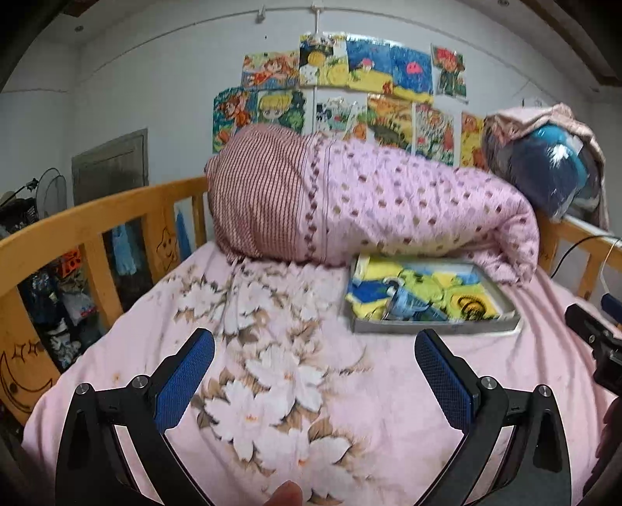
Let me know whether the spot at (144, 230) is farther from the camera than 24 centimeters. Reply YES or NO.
YES
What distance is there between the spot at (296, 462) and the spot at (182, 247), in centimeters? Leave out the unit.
140
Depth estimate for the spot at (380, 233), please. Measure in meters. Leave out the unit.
0.51
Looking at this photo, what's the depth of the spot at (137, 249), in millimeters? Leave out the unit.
1356
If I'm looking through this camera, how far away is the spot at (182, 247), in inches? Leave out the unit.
51
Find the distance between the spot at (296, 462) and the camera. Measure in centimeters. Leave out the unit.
17
